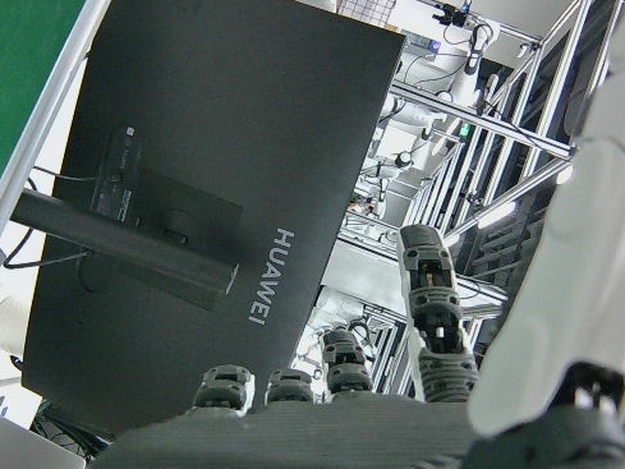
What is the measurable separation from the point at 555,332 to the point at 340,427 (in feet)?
0.137

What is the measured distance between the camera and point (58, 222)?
0.575 meters

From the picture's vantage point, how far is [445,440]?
9.4 centimetres

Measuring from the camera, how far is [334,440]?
96 millimetres

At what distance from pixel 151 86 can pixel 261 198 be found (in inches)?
6.60

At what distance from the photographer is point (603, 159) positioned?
0.256 feet

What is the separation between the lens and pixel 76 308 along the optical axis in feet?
2.280

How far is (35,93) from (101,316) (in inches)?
18.92

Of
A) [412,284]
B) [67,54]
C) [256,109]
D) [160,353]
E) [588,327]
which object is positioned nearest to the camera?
[588,327]

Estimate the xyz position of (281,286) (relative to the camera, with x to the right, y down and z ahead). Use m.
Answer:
(-0.033, 0.056, 0.633)

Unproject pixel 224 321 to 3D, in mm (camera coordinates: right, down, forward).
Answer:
(-97, 96, 652)

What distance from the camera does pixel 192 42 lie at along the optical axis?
2.023 ft

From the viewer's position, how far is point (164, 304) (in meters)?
0.664

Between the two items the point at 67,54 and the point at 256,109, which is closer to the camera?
the point at 67,54

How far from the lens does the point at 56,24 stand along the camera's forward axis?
0.247 metres

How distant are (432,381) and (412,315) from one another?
0.088ft

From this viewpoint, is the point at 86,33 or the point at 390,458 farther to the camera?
the point at 86,33

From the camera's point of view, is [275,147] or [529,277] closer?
[529,277]

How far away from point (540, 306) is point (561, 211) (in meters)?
0.013

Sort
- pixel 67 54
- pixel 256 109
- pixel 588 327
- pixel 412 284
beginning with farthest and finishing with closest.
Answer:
pixel 256 109
pixel 67 54
pixel 412 284
pixel 588 327

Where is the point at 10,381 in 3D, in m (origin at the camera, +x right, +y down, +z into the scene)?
(-0.497, 0.242, 0.966)

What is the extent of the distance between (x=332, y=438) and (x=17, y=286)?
3.016 ft

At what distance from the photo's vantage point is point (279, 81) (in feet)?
1.976
